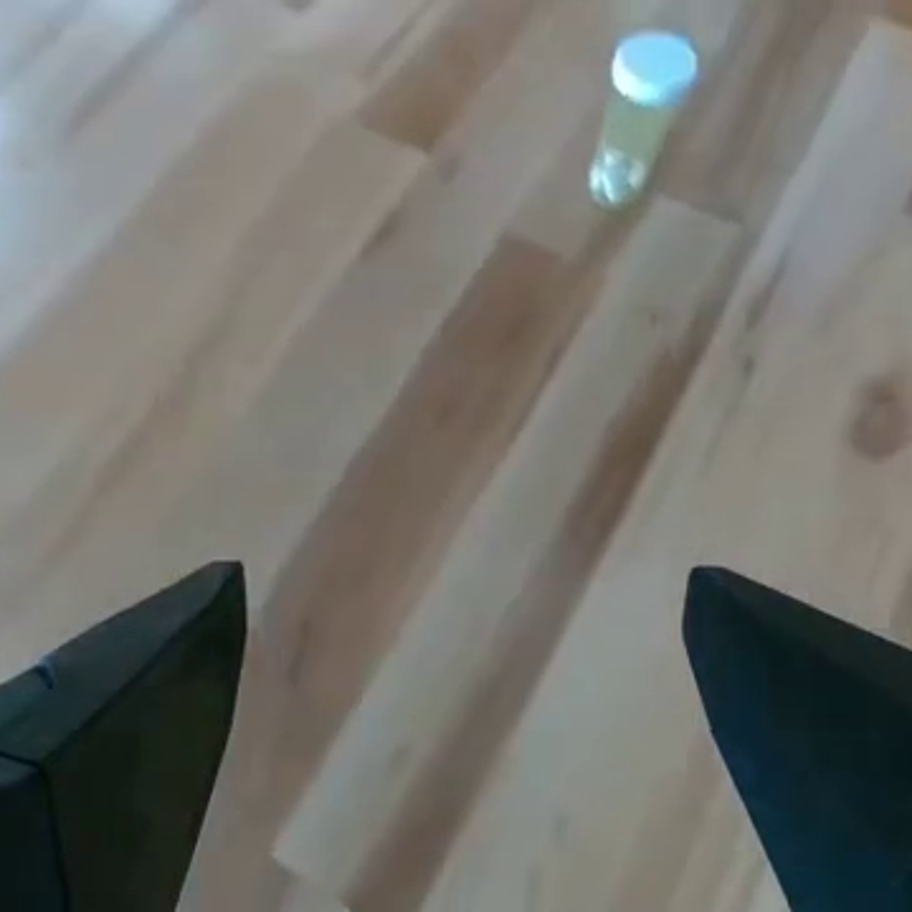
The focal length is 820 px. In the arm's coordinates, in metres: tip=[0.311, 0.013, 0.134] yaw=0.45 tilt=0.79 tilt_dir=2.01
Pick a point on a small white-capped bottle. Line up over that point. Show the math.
Small white-capped bottle: at (652, 62)
Where the gripper would land: (444, 742)
Offset right in the picture ~ 0.072 m
Offset up in the picture ~ 0.209 m
Picture right, in the arm's axes = (cos(yaw), sin(yaw)) = (cos(0.45), sin(0.45)) = (0.900, 0.435)
Picture up, in the arm's axes = (-sin(yaw), cos(yaw)) = (-0.435, 0.900)
Move = offset right * picture right + offset up * picture up = 0.072 * (0.900, 0.435) + 0.209 * (-0.435, 0.900) = (-0.026, 0.219) m
New position = tip + move = (0.311, 0.013) + (-0.026, 0.219) = (0.285, 0.232) m
Length of the move = sqrt((-0.026)**2 + 0.219**2) = 0.221 m
Lined up already (within 0.02 m)? 0.221 >= 0.02, so no
